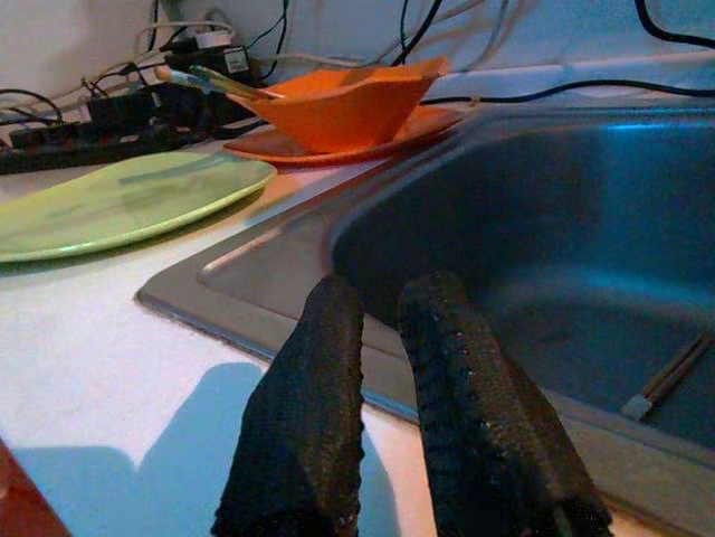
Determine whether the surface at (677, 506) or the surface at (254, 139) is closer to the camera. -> The surface at (677, 506) is closer.
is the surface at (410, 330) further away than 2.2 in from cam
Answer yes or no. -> Yes
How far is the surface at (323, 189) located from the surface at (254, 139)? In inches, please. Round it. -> 8 in
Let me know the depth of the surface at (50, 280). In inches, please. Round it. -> Estimated at 10 in.
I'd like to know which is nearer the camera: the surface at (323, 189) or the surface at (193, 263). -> Pretty sure it's the surface at (193, 263).
